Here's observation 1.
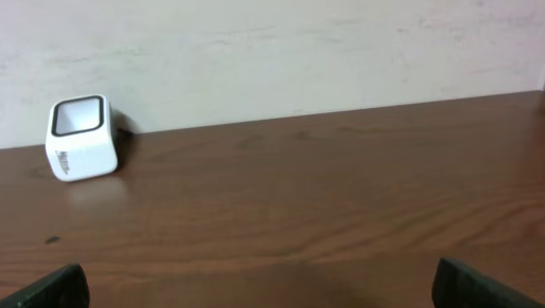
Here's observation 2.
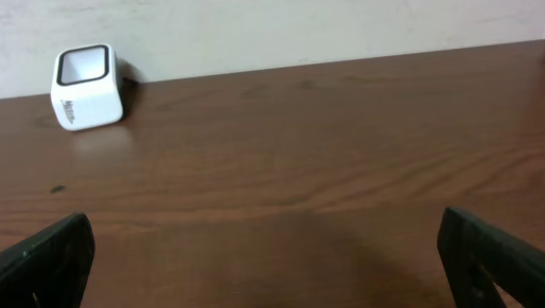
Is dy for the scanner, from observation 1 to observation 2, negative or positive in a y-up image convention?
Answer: positive
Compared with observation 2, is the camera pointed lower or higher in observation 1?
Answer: higher
